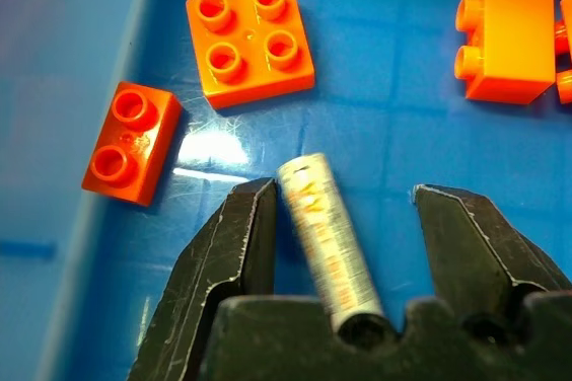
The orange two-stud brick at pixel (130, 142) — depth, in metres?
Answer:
Maybe 0.103 m.
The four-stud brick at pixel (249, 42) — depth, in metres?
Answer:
Maybe 0.111 m.
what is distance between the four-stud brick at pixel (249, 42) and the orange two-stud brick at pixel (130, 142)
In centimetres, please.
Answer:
Roughly 4.2 cm.
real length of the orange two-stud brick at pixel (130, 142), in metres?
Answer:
It's about 0.030 m long.
